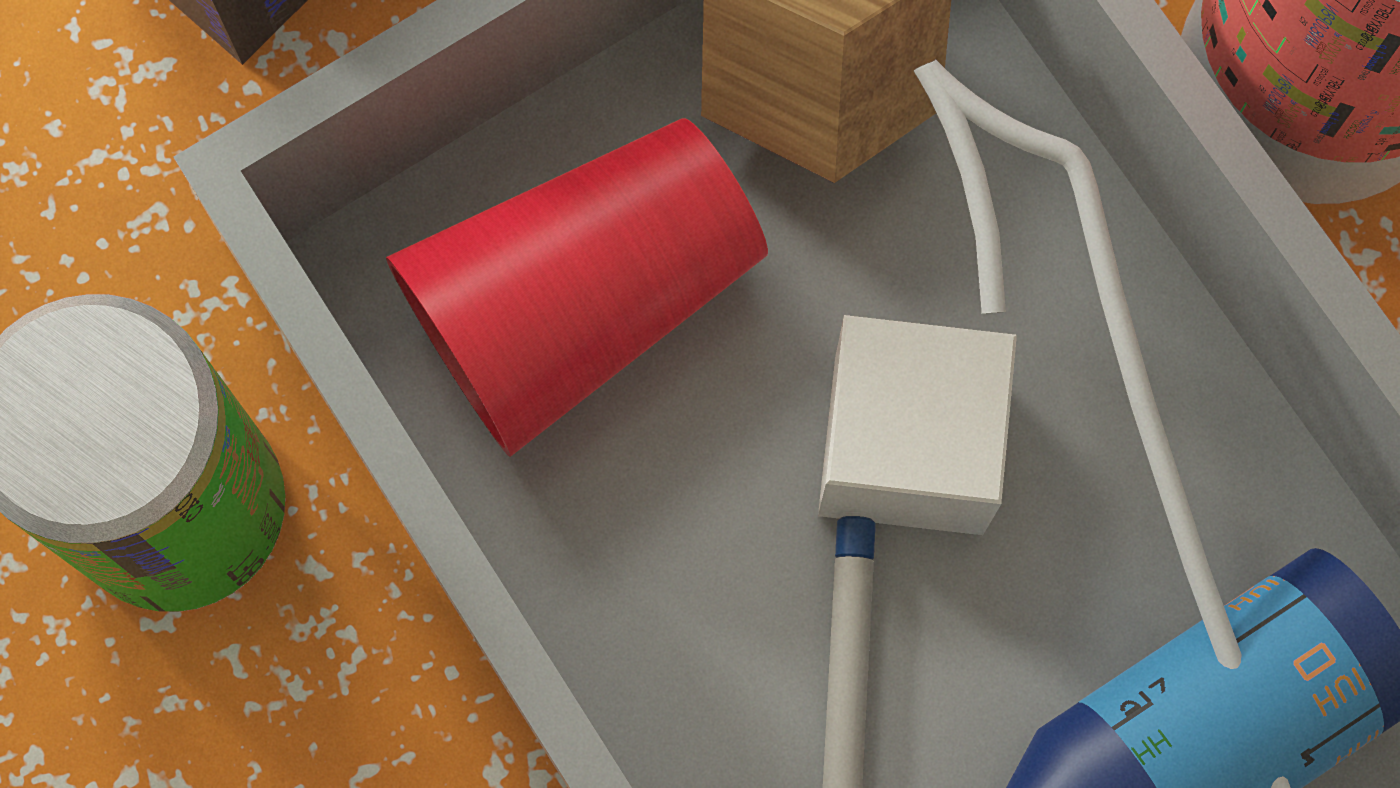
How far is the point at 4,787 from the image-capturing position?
0.76 m

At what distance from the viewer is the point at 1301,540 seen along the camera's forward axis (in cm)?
77.7

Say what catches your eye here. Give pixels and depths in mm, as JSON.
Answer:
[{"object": "cube", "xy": [918, 425], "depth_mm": 734}, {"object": "cup", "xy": [579, 276], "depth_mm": 730}]

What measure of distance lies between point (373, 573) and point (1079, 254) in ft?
0.78

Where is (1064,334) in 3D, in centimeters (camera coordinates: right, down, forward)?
(11.2, -1.8, 79.2)

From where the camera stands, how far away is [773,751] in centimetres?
76.1

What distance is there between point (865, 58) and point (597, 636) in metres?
0.19

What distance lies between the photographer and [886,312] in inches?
31.23

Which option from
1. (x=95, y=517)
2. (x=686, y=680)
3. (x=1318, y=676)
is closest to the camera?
(x=95, y=517)

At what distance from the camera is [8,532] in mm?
779

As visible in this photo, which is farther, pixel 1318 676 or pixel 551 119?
pixel 551 119

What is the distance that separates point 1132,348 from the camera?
71.5 centimetres

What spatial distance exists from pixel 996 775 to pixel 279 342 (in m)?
0.25

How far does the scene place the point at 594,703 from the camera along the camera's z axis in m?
0.77

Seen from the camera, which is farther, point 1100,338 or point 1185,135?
point 1100,338

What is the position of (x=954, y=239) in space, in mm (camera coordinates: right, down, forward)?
(79, -48, 799)

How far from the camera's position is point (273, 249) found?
0.72 m

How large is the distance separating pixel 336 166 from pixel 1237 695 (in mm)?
302
